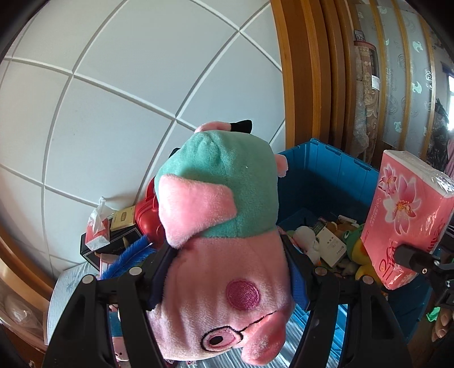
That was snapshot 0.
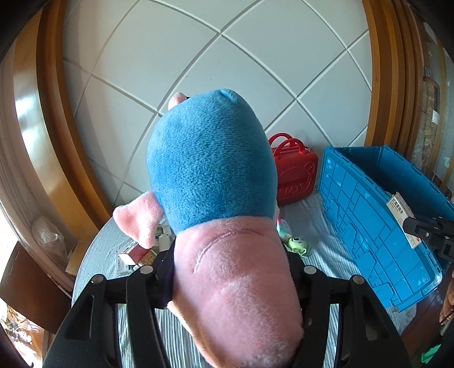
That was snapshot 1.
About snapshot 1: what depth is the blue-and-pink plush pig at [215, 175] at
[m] 0.082
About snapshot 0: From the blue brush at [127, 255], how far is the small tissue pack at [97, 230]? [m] 0.122
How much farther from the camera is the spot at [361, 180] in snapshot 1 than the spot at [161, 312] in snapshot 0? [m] 0.282
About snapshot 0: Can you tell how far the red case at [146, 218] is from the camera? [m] 0.438
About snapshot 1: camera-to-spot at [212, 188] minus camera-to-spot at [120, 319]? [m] -0.262
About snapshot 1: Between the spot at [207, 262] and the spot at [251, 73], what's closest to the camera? spot at [207, 262]
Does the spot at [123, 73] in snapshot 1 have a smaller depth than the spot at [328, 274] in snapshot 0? No.
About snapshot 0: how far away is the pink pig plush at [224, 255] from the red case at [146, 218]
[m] 0.415
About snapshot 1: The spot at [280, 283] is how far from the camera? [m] 0.062
